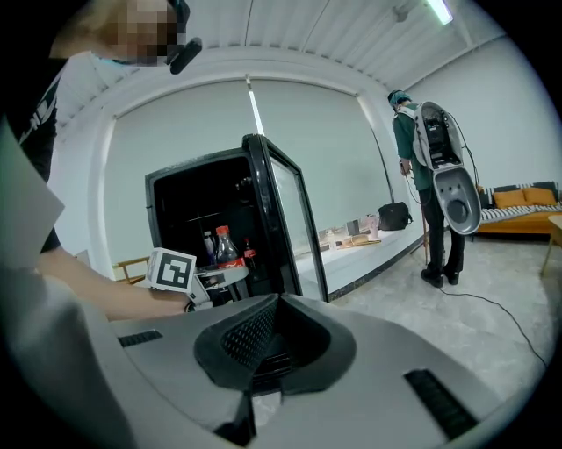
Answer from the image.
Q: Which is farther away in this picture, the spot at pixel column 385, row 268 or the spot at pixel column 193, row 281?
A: the spot at pixel column 385, row 268
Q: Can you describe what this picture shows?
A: A wide fisheye view from a gripper shows a room with an open black mini fridge, bottles, a person reaching in from the left, and another person standing on the right near an orange sofa.
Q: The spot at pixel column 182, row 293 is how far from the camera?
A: 0.19 metres
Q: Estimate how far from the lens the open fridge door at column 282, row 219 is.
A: 0.33 metres
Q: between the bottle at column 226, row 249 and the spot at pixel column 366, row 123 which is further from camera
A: the spot at pixel column 366, row 123
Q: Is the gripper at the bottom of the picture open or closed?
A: The gripper looks closed.
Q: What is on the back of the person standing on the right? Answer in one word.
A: Backpack
